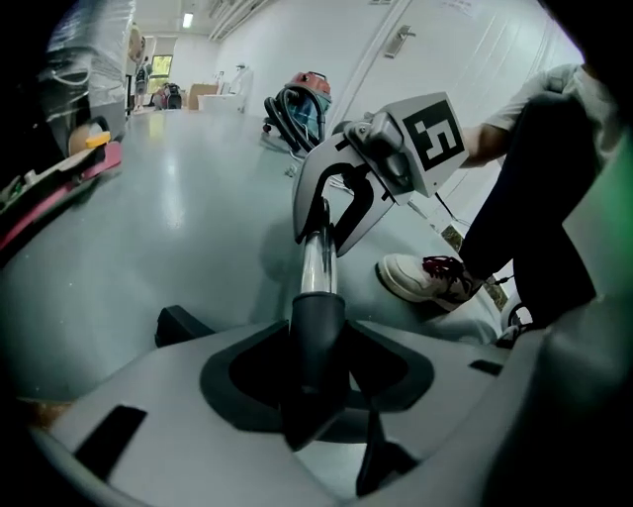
In camera coordinates, the chrome tube located at <317, 266> has a depth of 13.0 cm.
The real-world distance between the chrome tube located at <317, 266> and the point at <253, 235> is approximately 15.1 cm.
The camera's distance to the point at <424, 283> comes out to 24.8 cm.
The z-distance from the camera to the point at <227, 235> is 21.2 cm.
Judging by eye, the point at <332, 209> is 40.0 cm from the camera.
